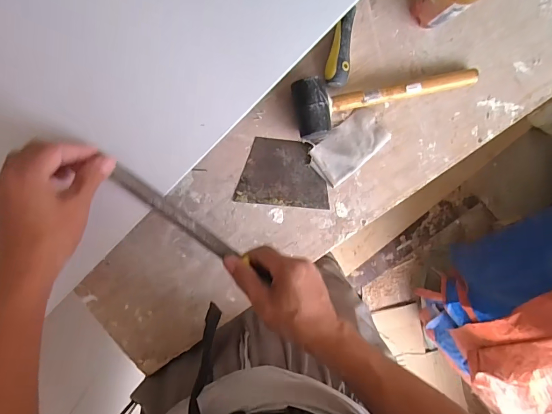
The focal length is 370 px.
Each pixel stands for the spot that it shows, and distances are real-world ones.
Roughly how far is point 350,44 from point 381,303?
1123 mm

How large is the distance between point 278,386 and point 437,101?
45.7cm

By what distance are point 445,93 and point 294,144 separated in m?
0.240

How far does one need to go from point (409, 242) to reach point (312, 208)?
0.972 m

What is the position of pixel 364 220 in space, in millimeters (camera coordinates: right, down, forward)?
(138, 21, 573)

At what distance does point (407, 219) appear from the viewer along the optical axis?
1.399 metres

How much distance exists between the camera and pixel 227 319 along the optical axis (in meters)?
0.575

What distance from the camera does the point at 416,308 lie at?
1436 millimetres

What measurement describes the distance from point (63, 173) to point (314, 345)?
0.329 metres

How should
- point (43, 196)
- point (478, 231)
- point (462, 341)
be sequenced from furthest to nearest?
point (478, 231) > point (462, 341) > point (43, 196)

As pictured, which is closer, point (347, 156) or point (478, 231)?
point (347, 156)

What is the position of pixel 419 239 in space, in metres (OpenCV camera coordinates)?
(0.549, 0.126, 1.416)

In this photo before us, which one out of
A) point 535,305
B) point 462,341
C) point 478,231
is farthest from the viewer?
point 478,231

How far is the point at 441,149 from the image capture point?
22.50 inches

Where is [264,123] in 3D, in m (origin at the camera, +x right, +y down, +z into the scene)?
(-0.017, -0.124, 0.547)

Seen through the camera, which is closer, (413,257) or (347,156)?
(347,156)

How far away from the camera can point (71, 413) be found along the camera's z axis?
587 mm

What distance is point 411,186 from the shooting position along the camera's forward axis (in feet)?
1.885

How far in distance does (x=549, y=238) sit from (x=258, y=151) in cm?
100.0

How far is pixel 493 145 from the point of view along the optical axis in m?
1.362

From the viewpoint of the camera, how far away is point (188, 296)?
0.567m

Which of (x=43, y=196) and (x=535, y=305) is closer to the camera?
(x=43, y=196)

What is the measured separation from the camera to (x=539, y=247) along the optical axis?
111.1 cm
